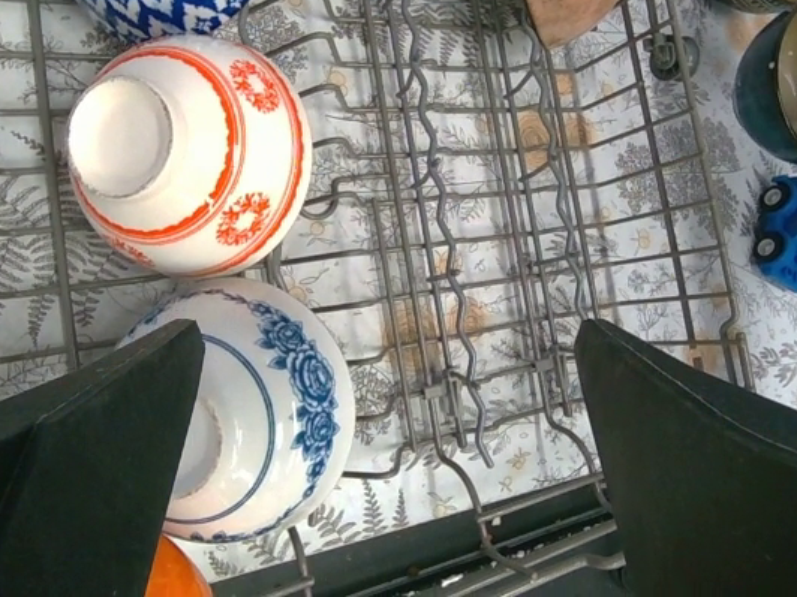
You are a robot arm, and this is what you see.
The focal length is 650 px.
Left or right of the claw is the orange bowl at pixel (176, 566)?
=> left
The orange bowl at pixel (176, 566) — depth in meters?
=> 0.258 m
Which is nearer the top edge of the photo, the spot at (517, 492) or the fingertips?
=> the fingertips
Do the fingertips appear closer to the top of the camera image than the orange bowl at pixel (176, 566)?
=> yes
